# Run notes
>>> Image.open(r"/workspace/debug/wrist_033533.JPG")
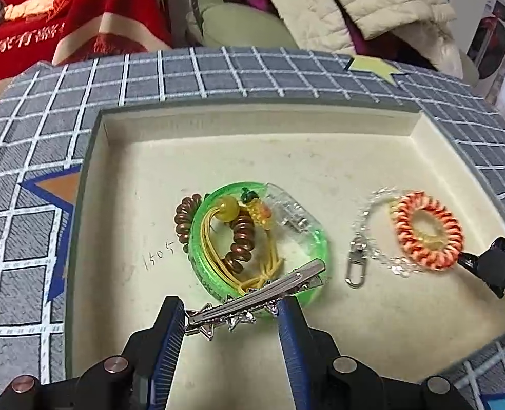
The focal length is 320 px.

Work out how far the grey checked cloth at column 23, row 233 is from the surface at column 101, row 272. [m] 0.071 m
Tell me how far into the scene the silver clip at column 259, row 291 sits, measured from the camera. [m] 0.132 m
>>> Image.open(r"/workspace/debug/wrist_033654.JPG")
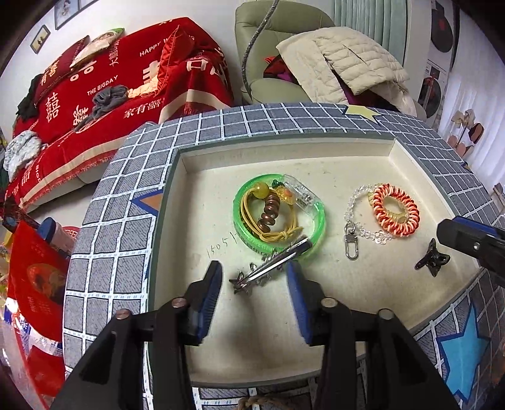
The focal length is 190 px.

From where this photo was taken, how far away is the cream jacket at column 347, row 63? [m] 0.428 m
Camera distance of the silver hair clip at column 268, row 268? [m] 0.132 m
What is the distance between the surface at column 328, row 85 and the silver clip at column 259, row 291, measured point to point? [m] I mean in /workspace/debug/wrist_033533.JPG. 0.286 m
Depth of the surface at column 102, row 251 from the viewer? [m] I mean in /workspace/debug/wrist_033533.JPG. 0.162 m
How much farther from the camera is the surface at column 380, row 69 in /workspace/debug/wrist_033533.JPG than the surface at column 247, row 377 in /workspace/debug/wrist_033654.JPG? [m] 0.312 m
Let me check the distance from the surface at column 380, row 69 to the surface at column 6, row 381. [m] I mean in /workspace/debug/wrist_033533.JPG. 0.522 m
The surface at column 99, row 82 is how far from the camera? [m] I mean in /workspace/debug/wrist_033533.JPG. 0.292 m
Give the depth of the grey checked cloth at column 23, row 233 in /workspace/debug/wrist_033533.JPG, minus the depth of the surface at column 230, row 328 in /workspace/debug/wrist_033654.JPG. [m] 0.049 m
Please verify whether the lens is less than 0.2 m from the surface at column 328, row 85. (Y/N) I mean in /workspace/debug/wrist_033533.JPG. N
